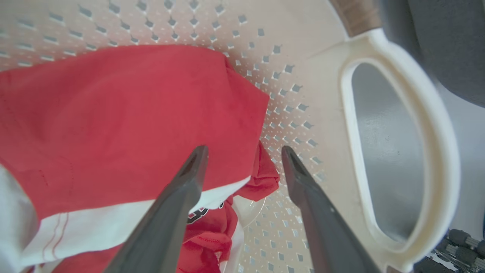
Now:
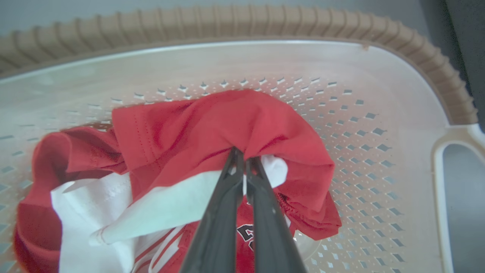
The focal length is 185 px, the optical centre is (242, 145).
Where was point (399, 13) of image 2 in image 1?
out of view
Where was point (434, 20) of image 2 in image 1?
out of view
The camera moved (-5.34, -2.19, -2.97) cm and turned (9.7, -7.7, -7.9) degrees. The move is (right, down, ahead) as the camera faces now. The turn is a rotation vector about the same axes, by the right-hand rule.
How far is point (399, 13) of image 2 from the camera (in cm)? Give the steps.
Same point in image 1: out of view, so can't triangulate
Estimated depth ~ 24.8 cm
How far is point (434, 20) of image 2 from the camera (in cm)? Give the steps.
Same point in image 1: out of view, so can't triangulate
Estimated depth ~ 25.2 cm
